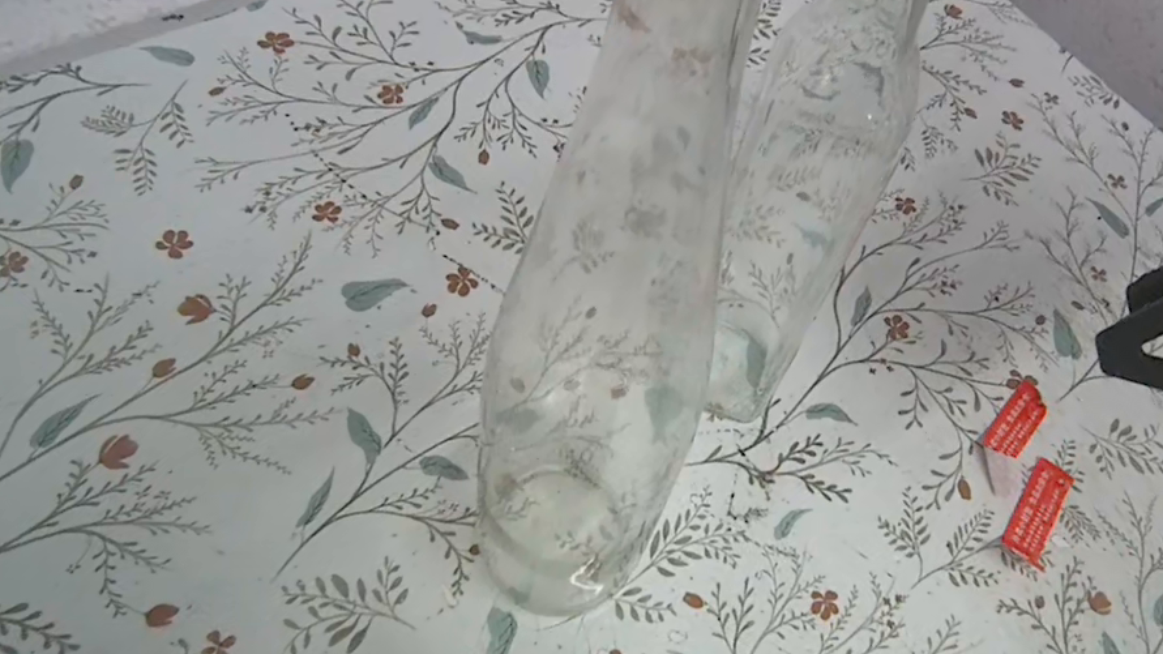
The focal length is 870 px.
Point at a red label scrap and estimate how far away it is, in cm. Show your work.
Pixel: (1048, 486)
Edges: (1019, 556), (1057, 464)
Apparent size = sqrt((1057 - 1019)^2 + (556 - 464)^2) = 100 px
True size ≈ 5.4 cm
Distance from the camera = focal length * true size / apparent size = 870 * 5.4 / 100 = 47.0 cm
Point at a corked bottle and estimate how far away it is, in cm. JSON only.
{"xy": [604, 323], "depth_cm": 22.6}
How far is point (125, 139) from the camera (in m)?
0.46
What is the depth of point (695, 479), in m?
0.42
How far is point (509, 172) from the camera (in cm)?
49.1
